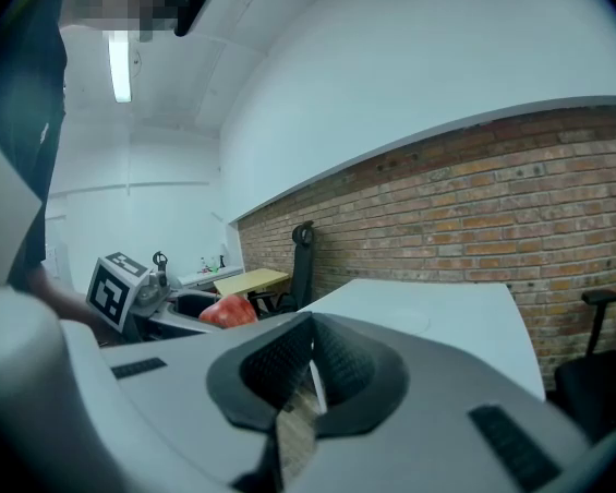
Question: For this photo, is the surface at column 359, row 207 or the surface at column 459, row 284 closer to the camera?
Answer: The surface at column 459, row 284.

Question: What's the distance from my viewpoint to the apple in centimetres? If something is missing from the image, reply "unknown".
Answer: 19.6 centimetres.

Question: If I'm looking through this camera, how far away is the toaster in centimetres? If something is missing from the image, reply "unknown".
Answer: unknown

